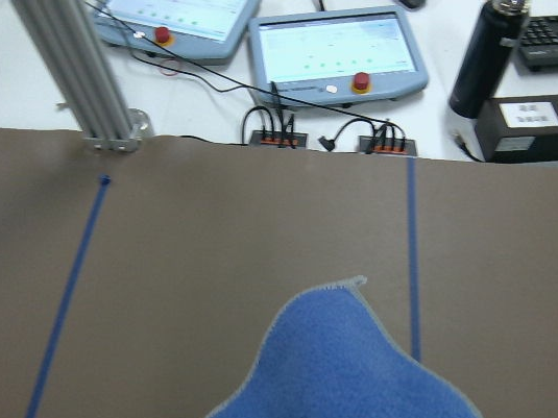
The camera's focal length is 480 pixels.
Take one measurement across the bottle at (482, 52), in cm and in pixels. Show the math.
True span ≈ 6.2 cm
Endpoints: (469, 46), (505, 63)
Span in the image = √((505 - 469)² + (63 - 46)²) = 40 px
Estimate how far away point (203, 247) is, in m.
0.586
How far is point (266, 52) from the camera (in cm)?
86.7
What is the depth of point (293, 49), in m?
0.872
